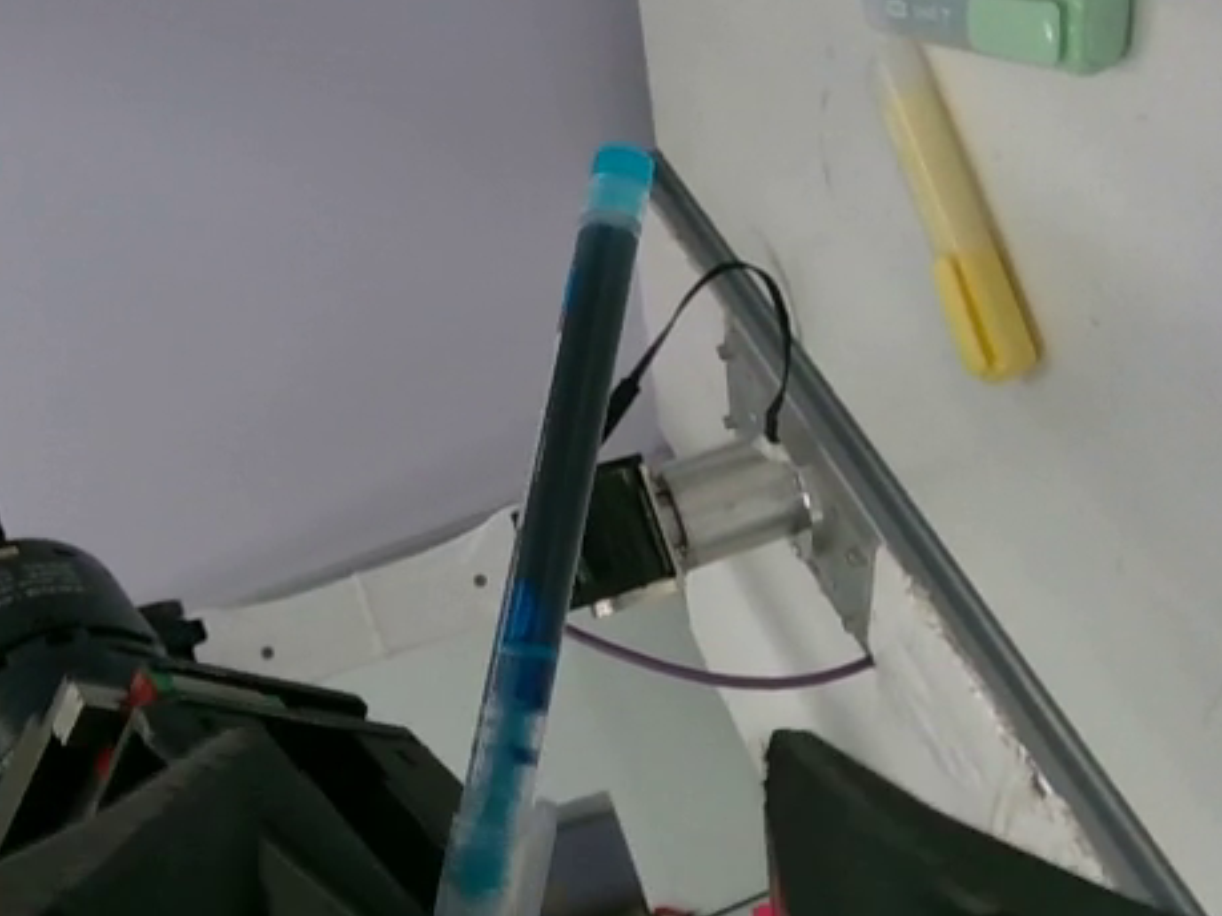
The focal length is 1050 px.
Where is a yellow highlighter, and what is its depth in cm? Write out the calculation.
Location: (978, 296)
Edge pixels: (884, 42), (1009, 376)
Size in pixels = √((1009 − 884)² + (376 − 42)²) = 357 px
Physical size ≈ 12.2 cm
Depth = focal length × physical size ÷ size in pixels = 1050 × 12.2 ÷ 357 = 35.9 cm
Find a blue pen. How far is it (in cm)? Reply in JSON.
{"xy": [504, 832], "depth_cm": 14.4}
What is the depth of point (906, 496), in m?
0.49
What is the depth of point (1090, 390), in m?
0.31
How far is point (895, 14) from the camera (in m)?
0.32
